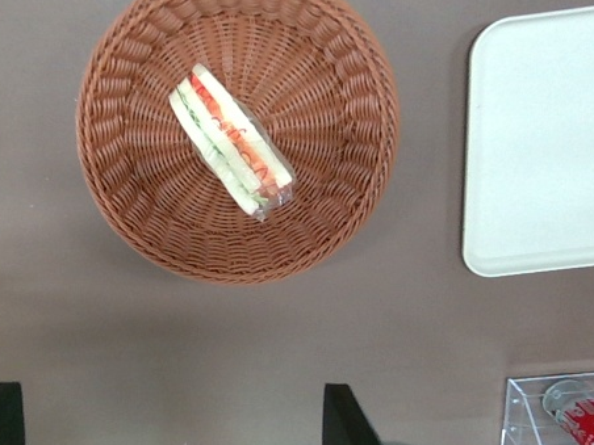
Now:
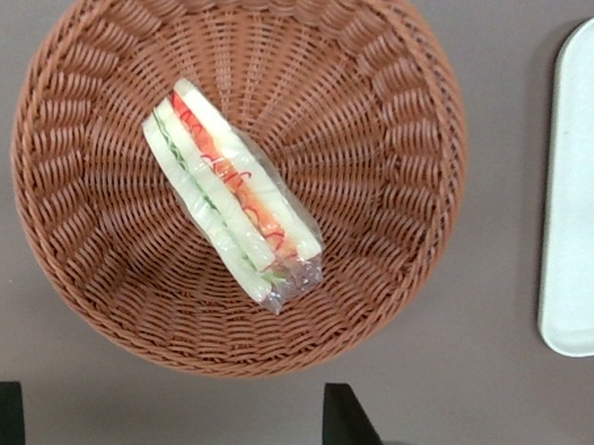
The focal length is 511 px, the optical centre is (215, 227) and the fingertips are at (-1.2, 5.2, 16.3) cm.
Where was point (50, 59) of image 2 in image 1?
[107, 49]
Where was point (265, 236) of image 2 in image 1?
[254, 171]
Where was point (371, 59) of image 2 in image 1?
[333, 51]
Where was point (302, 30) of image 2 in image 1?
[285, 29]
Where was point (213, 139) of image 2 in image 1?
[220, 107]
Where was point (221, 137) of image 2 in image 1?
[225, 105]
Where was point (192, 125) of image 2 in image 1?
[205, 97]
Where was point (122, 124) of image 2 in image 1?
[153, 96]
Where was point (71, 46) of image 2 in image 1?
[121, 40]
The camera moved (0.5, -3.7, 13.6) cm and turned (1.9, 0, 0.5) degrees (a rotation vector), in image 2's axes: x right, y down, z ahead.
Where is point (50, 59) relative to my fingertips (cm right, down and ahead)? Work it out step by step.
In image 1: (107, 49)
Lens distortion: small
With the camera's turn undone = (107, 49) rotated by (-1.9, 0, -0.5) degrees = (107, 69)
Disparity in x = 107 - 50 = 57 px
Pixels from centre = 107 - 215 = -108 px
Depth = (focal length × move right - pixels from centre × move ahead) / disparity = (511 × 0.5 - (-108) × 13.6) / 57 = (255.5 - (-1468.8)) / 57 = 1724.3 / 57 = 30.3 cm
Right of the camera = (x - centre x) × depth / focal length = (50 - 215) × 30.3 / 511 = -9.8 cm
Down from the camera = (y - centre y) × depth / focal length = (59 - 227) × 30.3 / 511 = -10.0 cm
Offset = (right, down, depth) - fingertips = (-9.8, -10.0, 30.3) - (-1.2, 5.2, 16.3) = (-8.6, -15.2, 14.0) cm
Would the fingertips close on that exact spot? no
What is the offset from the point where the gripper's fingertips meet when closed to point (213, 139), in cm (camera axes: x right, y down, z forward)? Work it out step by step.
In image 1: (220, 107)
Lens distortion: small, but the shift is too small to rely on once the turn is undone
Estimated depth ≈ 29.5 cm
Right of the camera = (x - centre x) × depth / focal length = (213 - 215) × 29.5 / 511 = -0.1 cm
Down from the camera = (y - centre y) × depth / focal length = (139 - 227) × 29.5 / 511 = -5.1 cm
Offset = (right, down, depth) - fingertips = (-0.1, -5.1, 29.5) - (-1.2, 5.2, 16.3) = (1.1, -10.3, 13.2) cm
Would the fingertips close on that exact spot? no
